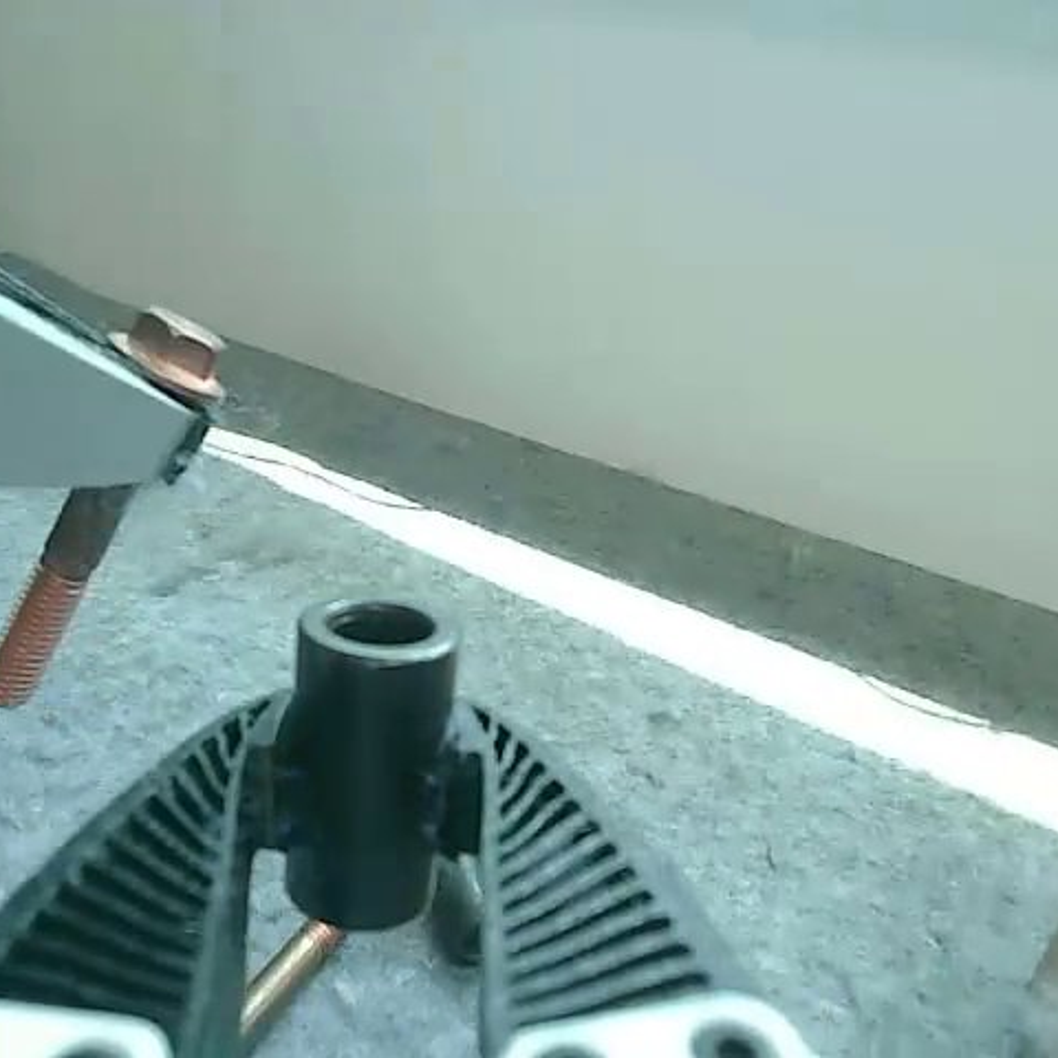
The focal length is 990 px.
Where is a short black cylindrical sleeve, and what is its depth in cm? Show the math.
Position in the image: (380, 673)
Endpoints: (341, 928), (376, 601)
Span in pixels = sqrt((376 - 341)**2 + (928 - 601)**2) = 329 px
Real span ~ 3.8 cm
Distance = focal length * real span / span in pixels = 990 * 3.8 / 329 = 11.4 cm
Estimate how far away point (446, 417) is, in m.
0.550
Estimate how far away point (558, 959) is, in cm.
8.3
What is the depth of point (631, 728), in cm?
33.7
